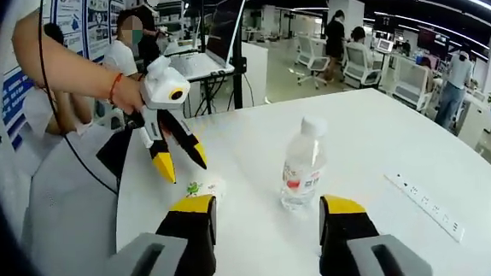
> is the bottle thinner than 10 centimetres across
Yes
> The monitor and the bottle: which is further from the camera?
The monitor
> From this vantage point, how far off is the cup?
24.9 centimetres
